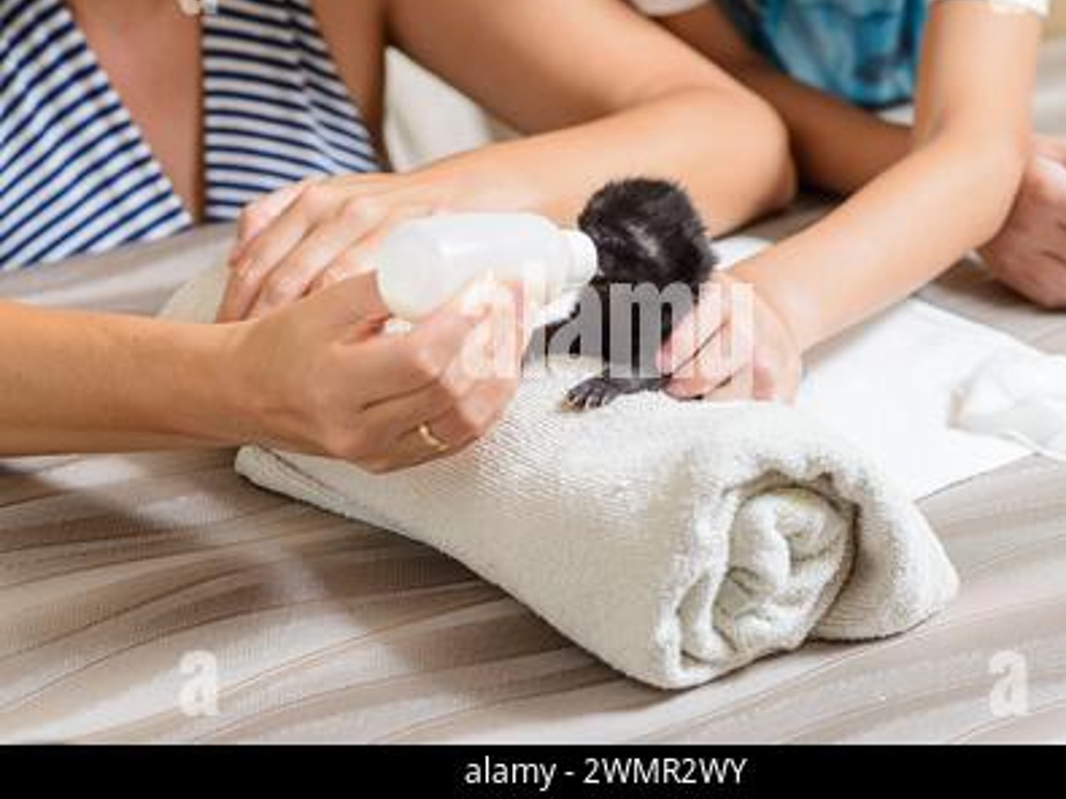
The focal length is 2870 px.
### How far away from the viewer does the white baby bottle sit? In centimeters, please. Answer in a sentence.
The depth is 128 centimeters.

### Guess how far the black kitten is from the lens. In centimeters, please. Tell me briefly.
Roughly 144 centimeters from the viewpoint.

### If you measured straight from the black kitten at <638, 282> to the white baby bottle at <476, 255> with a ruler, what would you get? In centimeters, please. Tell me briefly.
Around 17 centimeters.

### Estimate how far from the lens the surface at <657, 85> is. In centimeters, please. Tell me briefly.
Estimated at 190 centimeters.

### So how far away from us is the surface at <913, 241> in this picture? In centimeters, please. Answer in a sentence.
That's 175 centimeters.

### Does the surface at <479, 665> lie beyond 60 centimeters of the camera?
Yes

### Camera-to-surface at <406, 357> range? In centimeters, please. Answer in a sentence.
The surface at <406, 357> sits about 127 centimeters away.

